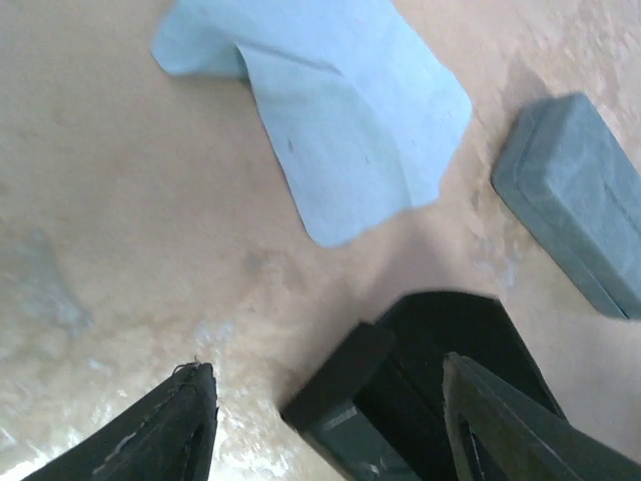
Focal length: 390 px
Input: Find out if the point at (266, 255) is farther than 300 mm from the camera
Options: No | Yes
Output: No
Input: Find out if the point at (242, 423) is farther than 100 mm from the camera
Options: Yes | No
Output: Yes
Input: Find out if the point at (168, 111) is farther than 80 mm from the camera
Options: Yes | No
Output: Yes
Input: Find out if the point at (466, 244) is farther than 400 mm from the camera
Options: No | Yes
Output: No
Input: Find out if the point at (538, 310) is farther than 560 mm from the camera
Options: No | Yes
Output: No
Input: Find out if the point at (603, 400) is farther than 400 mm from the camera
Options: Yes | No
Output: No
